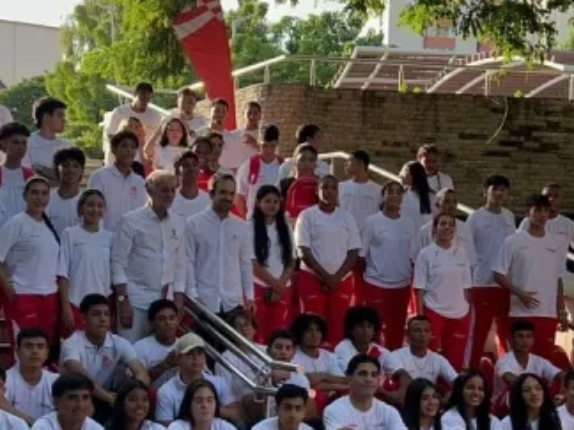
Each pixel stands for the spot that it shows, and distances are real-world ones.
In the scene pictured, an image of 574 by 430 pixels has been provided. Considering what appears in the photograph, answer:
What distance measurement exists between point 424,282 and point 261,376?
103 inches

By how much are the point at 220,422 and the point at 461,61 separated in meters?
16.2

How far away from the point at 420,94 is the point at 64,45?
40994 mm

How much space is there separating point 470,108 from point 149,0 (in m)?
4.95

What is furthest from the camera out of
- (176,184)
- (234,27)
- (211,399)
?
(234,27)

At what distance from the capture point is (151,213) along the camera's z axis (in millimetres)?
11001

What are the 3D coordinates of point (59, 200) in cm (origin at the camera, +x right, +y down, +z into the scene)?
(-170, -11, 1137)

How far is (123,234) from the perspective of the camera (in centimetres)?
1090

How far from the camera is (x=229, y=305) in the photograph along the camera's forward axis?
37.7 ft

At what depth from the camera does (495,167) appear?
2025 cm

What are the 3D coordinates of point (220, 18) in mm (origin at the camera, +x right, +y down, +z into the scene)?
(-739, -2179, 17052)

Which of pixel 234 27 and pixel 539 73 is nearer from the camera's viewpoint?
pixel 539 73

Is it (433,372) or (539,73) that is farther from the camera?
(539,73)

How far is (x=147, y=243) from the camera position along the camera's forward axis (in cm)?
1094

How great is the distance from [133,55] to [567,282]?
6341 mm

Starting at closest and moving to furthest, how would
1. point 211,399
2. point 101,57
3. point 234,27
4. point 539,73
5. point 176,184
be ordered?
point 211,399 < point 176,184 < point 101,57 < point 539,73 < point 234,27

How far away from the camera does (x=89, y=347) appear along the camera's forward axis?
33.1ft

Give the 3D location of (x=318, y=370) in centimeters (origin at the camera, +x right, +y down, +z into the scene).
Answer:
(22, 111, 1086)

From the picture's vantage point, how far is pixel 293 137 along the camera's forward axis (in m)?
19.4

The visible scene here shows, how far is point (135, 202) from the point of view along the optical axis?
12.1m

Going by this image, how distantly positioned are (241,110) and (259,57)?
27411mm

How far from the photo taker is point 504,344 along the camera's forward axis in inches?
522

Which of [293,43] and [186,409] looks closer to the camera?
[186,409]
